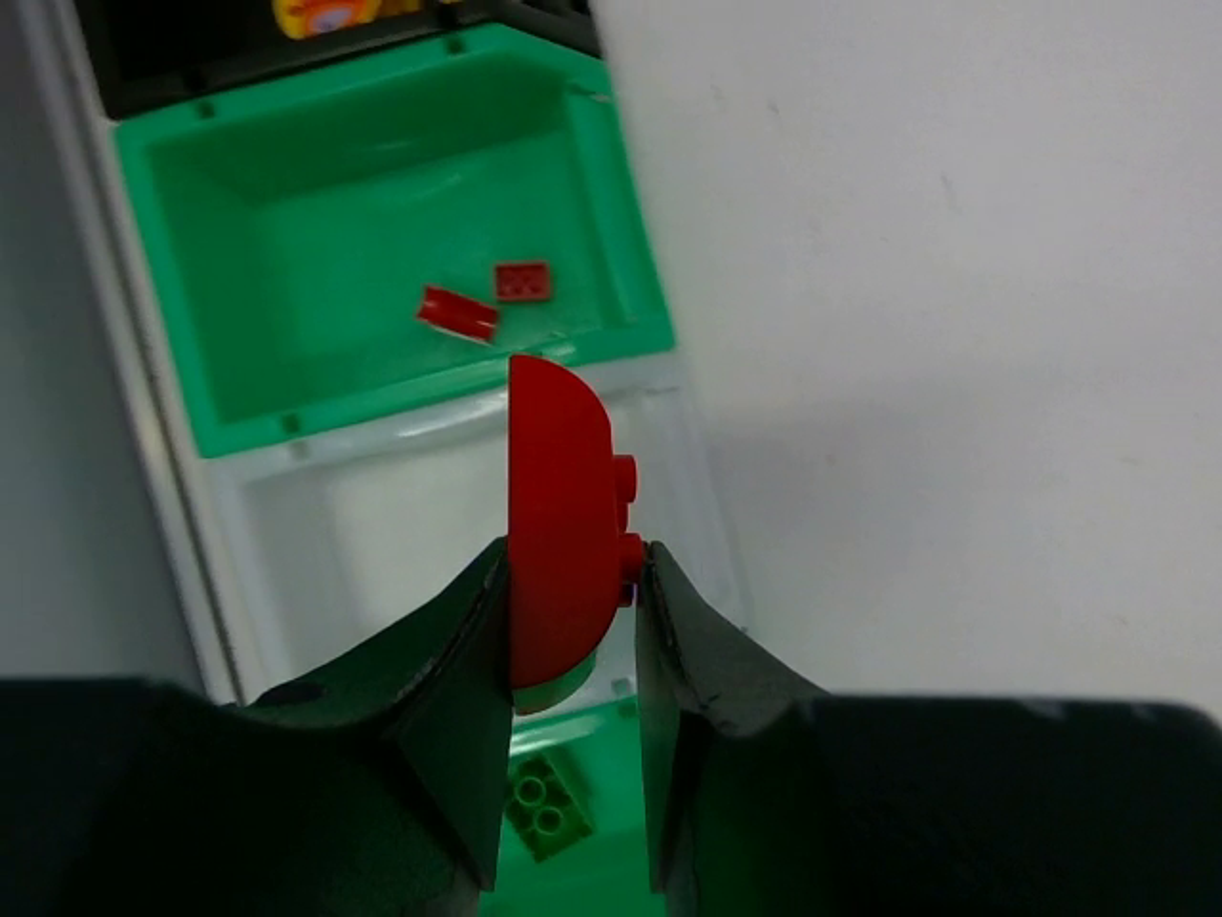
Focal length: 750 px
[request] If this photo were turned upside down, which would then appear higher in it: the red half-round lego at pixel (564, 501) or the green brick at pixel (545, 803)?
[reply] the green brick
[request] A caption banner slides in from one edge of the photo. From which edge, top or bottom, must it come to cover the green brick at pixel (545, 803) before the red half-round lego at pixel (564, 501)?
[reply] bottom
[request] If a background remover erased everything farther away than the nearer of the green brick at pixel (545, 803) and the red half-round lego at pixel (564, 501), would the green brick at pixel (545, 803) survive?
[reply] no
